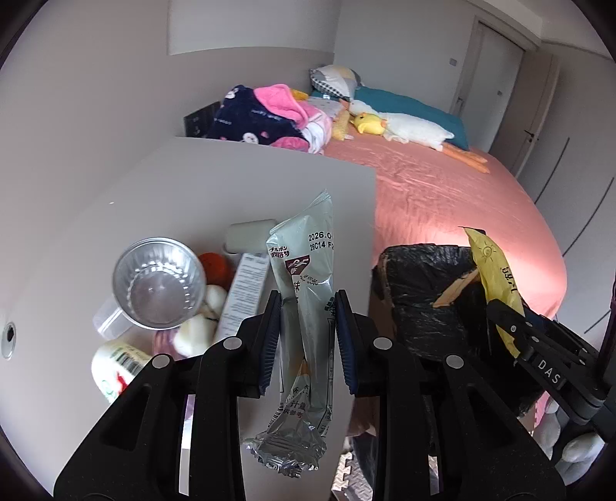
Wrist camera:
The foil cup seen at (x=159, y=283) vs the spot at pixel (x=152, y=326), which is nearer the lens?
spot at pixel (x=152, y=326)
Find the distance between the desk seen at (x=216, y=192) and the camera. In inches, please. Number only.
13.6
Determine whether the silver wrapper seen at (x=303, y=308) is located at a distance greater than 2.4 in from the camera. (Y/N)
Y
Let me know the depth of the long carton seen at (x=246, y=292). In inches, please. Number only.
8.1
What's the z-distance of the spot at pixel (x=365, y=148) from the camera? In inches, please. Number only.
47.4
